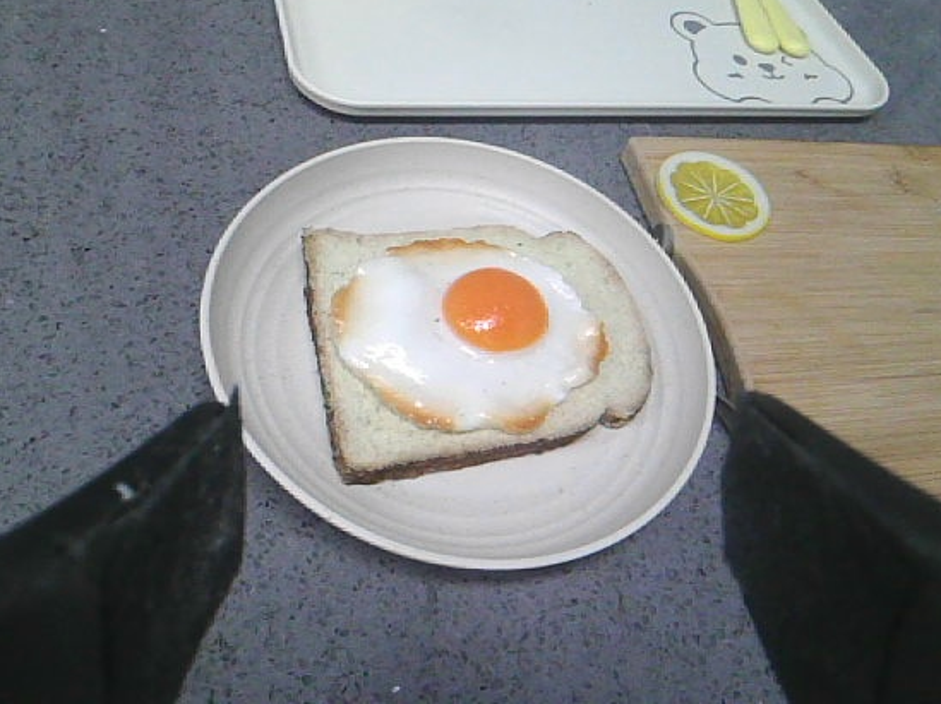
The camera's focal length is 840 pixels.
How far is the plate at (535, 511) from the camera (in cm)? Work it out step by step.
Physical size ≈ 19.5 cm
Edges: (213, 255), (701, 451)
Size in pixels = √((701 - 213)² + (451 - 255)²) = 526 px
Depth = focal length × physical size / size in pixels = 840 × 19.5 / 526 = 31.1 cm
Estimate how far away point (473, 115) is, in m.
0.446
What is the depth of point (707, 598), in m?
0.301
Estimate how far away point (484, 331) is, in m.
0.321
